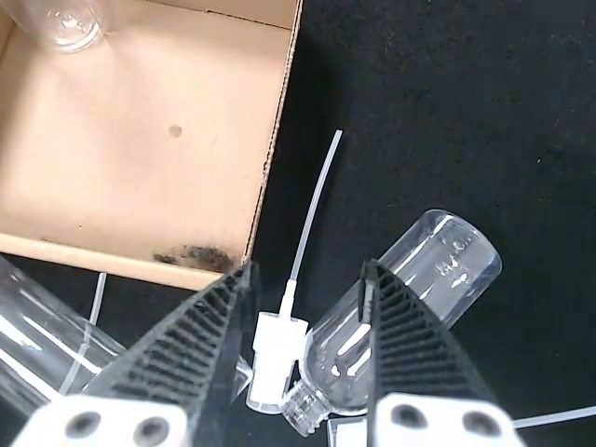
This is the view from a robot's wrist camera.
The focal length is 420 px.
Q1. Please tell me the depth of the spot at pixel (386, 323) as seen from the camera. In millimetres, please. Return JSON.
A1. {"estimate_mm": 103}

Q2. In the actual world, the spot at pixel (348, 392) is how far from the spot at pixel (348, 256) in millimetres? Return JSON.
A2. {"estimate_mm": 65}

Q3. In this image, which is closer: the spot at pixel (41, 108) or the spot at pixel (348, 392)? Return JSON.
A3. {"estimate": "spot at pixel (348, 392)"}

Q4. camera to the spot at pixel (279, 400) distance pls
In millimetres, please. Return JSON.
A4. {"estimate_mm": 177}

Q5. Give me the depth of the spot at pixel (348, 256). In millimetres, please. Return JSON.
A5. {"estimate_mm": 209}

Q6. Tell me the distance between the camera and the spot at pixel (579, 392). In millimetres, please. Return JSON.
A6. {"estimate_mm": 204}

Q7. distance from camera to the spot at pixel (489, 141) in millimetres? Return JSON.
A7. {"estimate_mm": 221}

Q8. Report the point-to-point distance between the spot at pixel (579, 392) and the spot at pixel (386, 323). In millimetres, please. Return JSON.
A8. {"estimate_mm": 165}

